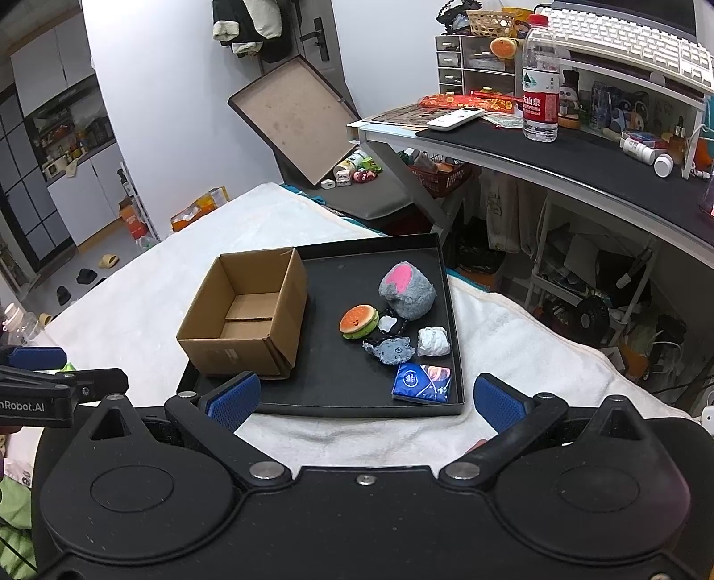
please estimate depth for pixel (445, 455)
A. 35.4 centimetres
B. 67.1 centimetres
A
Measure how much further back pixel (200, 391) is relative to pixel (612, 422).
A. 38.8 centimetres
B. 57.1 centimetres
A
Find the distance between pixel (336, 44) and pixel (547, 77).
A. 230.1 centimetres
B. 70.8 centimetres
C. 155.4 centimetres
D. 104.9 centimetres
D
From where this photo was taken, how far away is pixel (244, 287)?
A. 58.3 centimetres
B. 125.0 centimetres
A
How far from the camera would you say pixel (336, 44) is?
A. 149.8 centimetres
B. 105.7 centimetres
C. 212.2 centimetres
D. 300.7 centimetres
B
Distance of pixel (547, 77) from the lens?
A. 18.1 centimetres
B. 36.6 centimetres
B
